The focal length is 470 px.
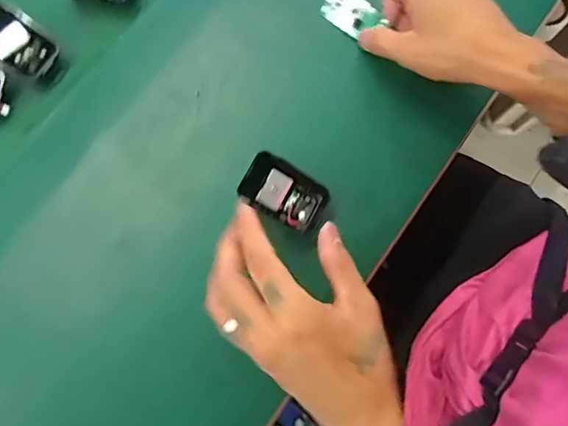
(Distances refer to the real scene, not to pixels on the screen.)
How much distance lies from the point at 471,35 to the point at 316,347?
9.54 inches

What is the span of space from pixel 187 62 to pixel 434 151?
24.2 centimetres

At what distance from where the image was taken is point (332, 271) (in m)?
0.306

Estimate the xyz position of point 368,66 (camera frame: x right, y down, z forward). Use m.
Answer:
(0.077, -0.134, 0.407)

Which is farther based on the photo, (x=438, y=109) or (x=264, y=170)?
(x=438, y=109)

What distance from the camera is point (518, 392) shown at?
395mm

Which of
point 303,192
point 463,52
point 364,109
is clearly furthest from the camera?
point 364,109

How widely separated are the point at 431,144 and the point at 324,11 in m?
0.157

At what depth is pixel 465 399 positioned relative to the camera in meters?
0.466

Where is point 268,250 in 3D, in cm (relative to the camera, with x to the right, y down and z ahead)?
(-0.9, 2.1, 28.6)

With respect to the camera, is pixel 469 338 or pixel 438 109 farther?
pixel 469 338

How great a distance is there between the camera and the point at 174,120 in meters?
0.398

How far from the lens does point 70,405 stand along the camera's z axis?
841 millimetres

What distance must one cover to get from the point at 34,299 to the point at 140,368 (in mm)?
234

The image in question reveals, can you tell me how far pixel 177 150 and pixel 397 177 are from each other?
0.660 ft

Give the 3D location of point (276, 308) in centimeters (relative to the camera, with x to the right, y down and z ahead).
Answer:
(-0.4, 5.2, 27.0)

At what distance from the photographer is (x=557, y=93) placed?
320 millimetres

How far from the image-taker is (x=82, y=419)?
83.7cm

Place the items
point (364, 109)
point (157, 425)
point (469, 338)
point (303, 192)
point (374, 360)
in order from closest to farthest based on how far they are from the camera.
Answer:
point (374, 360), point (303, 192), point (364, 109), point (469, 338), point (157, 425)

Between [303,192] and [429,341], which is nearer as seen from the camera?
[303,192]

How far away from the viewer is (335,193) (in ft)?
1.437

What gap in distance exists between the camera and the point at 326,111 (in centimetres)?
42.6

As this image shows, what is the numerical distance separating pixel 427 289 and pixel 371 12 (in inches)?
12.23
